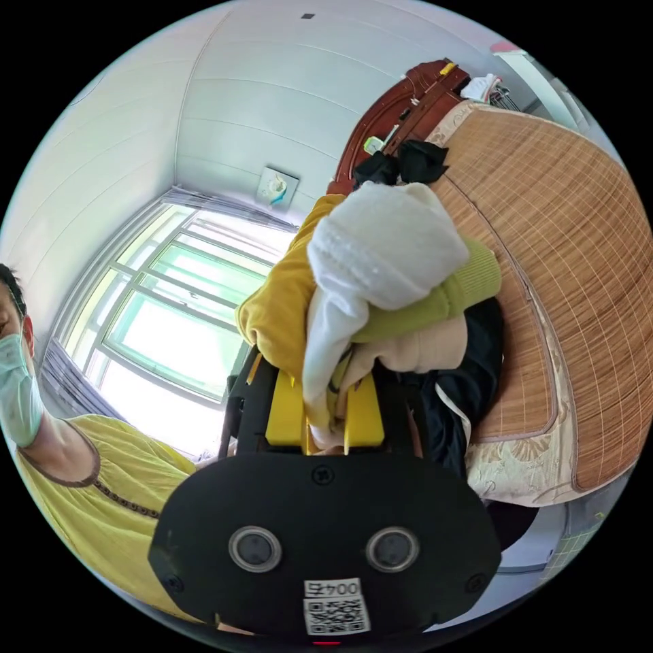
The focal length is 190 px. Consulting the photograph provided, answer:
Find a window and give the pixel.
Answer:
(177, 306)

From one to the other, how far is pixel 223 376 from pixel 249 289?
2.601ft

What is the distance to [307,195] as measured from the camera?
1.597 meters

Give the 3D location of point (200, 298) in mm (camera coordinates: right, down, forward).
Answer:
(-1082, -286, 1409)

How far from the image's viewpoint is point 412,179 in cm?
75.0

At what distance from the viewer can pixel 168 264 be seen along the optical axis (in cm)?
136.0

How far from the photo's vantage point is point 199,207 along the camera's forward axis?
60.00 inches

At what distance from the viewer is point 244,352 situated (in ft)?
4.695

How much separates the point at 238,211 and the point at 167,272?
3.092 feet

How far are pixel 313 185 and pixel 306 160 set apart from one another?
0.821 feet

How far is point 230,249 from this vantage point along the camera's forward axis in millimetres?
1640

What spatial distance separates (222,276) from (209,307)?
1.070ft

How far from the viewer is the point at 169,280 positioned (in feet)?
4.311

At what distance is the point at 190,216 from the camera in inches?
61.74

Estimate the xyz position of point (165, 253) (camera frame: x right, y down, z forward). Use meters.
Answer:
(-1.574, -0.768, 1.374)
